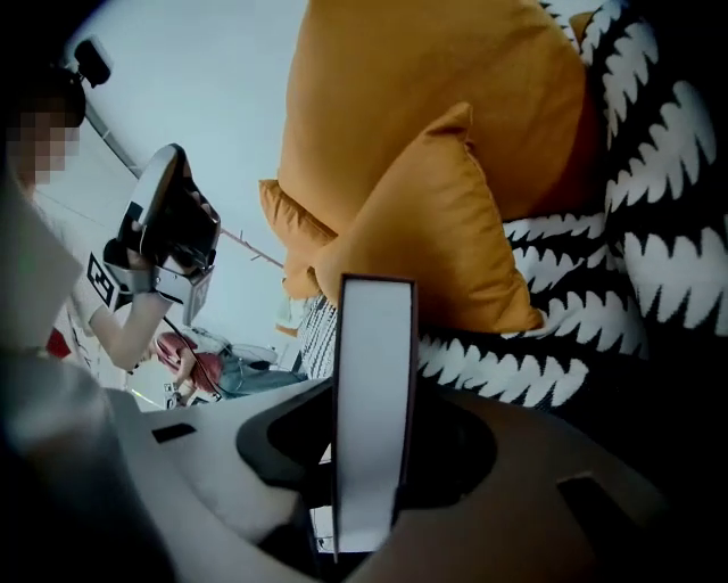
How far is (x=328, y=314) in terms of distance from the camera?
27.56 inches

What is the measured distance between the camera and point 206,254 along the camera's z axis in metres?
0.166
